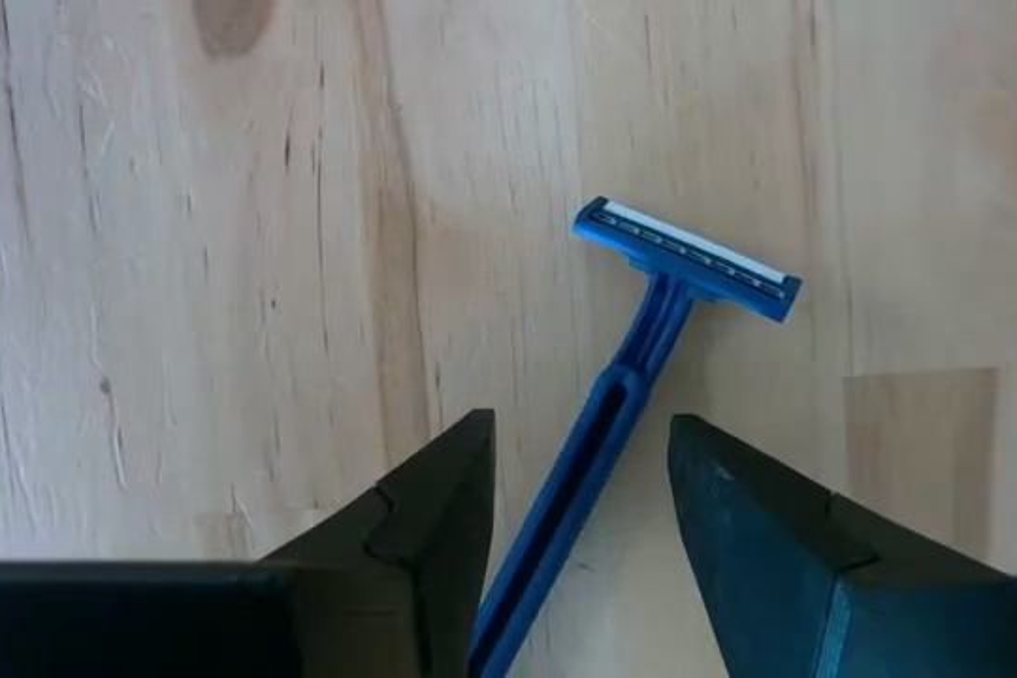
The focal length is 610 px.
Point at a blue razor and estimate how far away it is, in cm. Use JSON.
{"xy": [697, 270], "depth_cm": 10.7}
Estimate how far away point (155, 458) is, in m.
0.126
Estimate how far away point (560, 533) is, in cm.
11.7
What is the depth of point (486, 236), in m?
0.123
